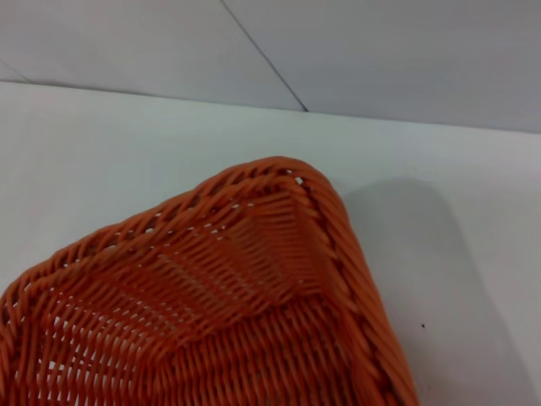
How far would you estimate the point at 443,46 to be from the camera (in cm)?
23.8

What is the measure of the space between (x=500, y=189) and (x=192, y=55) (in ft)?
0.702

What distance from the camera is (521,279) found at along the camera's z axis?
0.838ft

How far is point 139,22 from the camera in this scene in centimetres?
33.9

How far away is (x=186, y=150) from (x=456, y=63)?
229 mm

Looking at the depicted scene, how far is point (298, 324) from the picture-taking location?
0.294 meters

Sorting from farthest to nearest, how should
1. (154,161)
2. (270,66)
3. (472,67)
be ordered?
(154,161) → (270,66) → (472,67)

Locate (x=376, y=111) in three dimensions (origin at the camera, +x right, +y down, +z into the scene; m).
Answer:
(0.063, -0.058, 0.321)

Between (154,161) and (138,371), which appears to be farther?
(154,161)

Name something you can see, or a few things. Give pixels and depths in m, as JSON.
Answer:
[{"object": "orange basket", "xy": [253, 279], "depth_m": 0.298}]

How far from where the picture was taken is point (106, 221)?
419 millimetres

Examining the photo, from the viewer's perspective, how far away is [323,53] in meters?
0.282

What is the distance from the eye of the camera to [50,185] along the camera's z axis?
482 mm

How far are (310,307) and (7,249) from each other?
1.044ft

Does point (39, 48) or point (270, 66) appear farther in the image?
point (39, 48)

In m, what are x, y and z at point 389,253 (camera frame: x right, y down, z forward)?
(0.065, 0.028, 0.293)

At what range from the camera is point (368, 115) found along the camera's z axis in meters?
0.331

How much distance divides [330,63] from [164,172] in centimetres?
18.1
